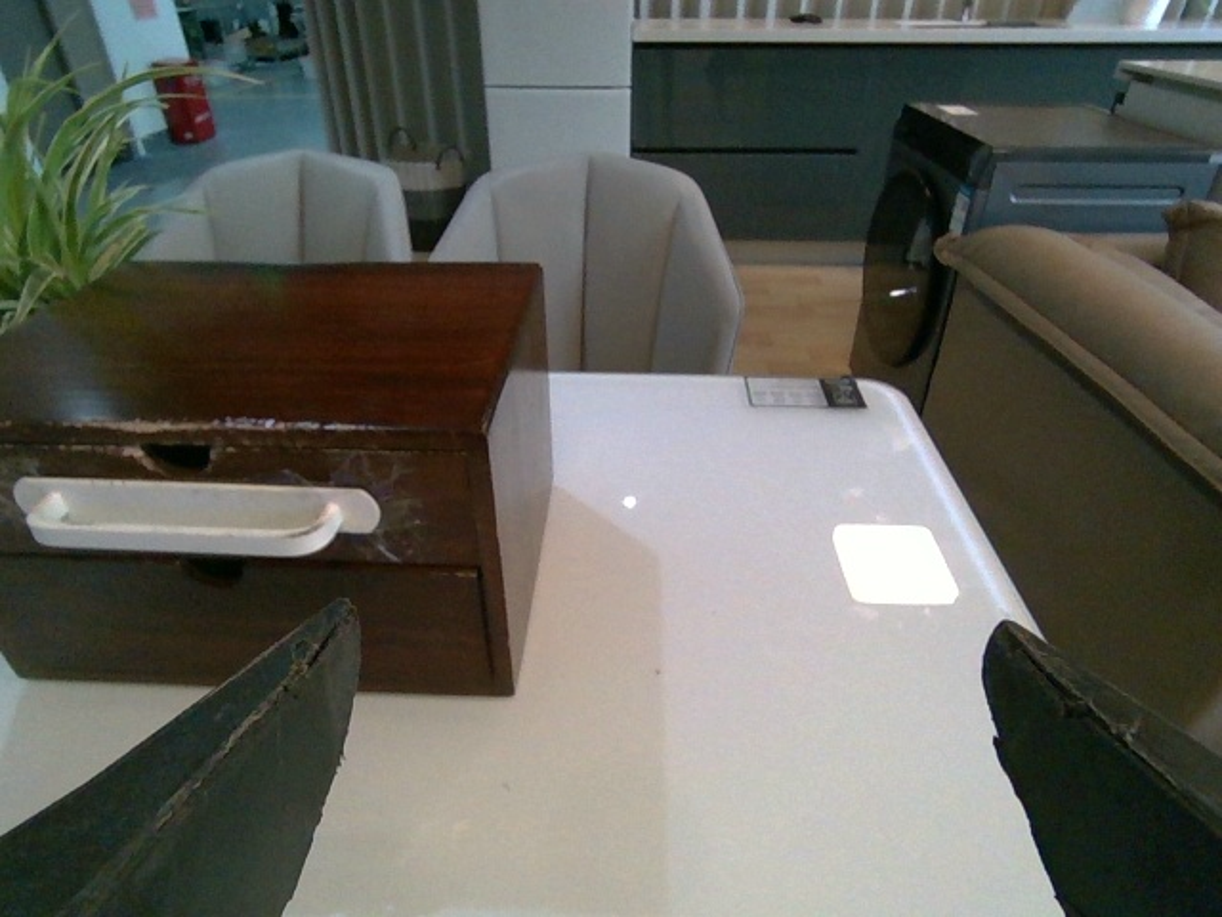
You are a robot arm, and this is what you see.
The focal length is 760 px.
Q: Can you tell how far the long white handle at (163, 516) is from the camera, in inches? Answer in JSON.
A: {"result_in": 16.7}
